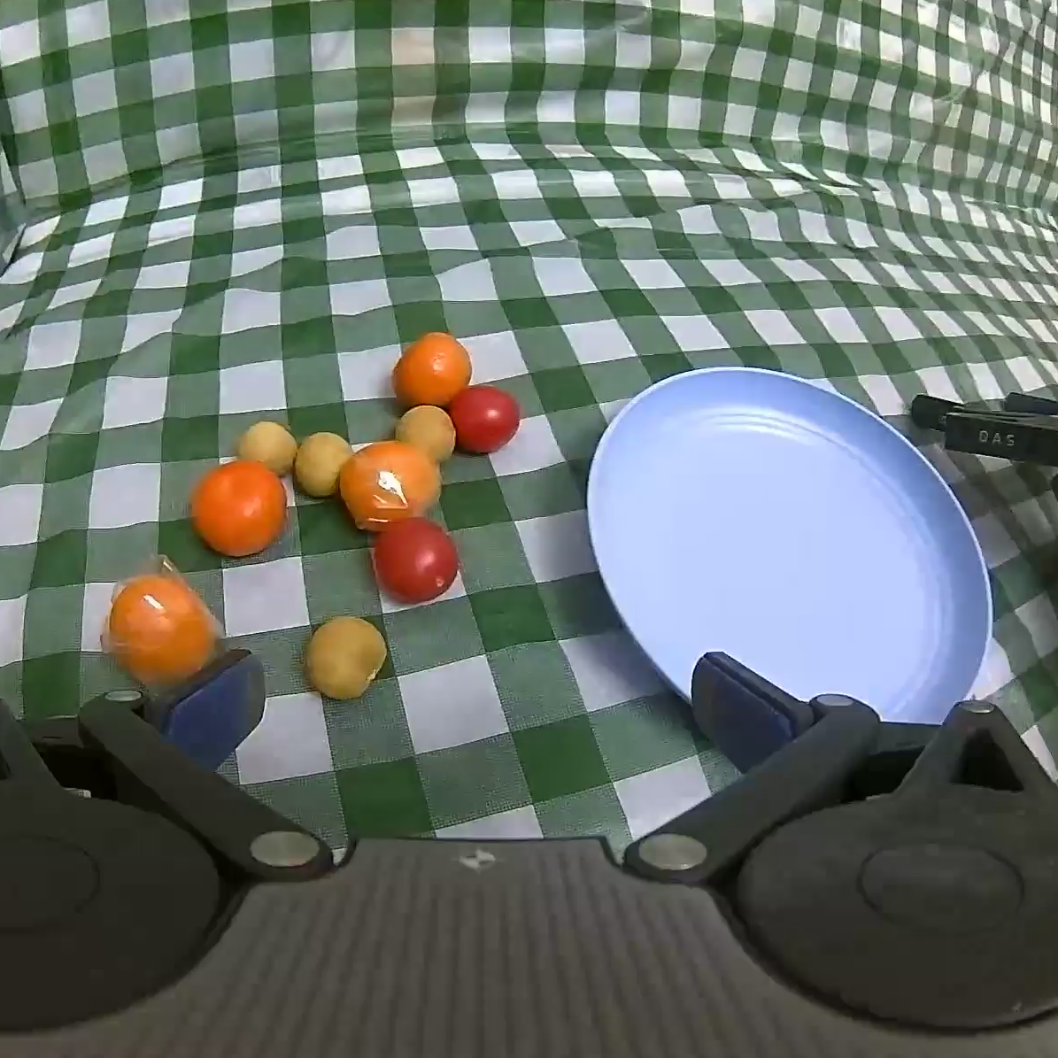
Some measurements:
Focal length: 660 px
The plastic-wrapped orange at (x=389, y=480) wider than 20 mm? Answer: Yes
For a robot that picked up the blue plate at (x=763, y=520), which way would it carry it to reach the green checked cloth at (x=257, y=149), left or right in the frame? Answer: left
To place the blue plate at (x=763, y=520) at the plastic-wrapped orange at (x=389, y=480), which direction across the image would it travel, left or right? Answer: left
When the green checked cloth at (x=257, y=149) is moved over to the blue plate at (x=763, y=520), does it end up farther from the camera or closer to it? Answer: closer
Vertically in the image, from the blue plate at (x=763, y=520) to the green checked cloth at (x=257, y=149): up or down? Answer: up
To be at the green checked cloth at (x=257, y=149), must the plastic-wrapped orange at (x=389, y=480) go farther from the camera or closer to it? Answer: farther
